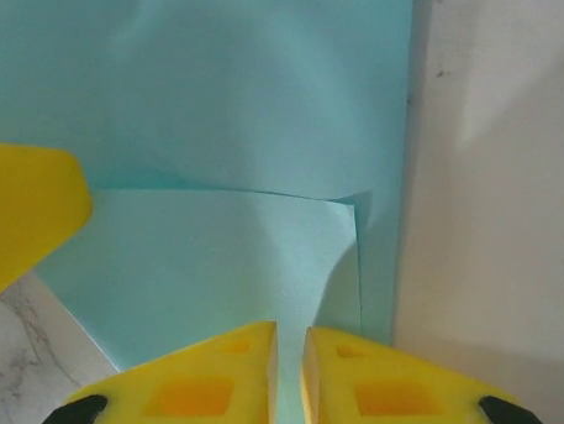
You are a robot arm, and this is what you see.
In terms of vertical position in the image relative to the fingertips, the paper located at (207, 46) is further up.
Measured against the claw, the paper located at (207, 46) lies left.
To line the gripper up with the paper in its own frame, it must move 5.2 cm up.
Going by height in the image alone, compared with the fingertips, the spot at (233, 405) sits lower.
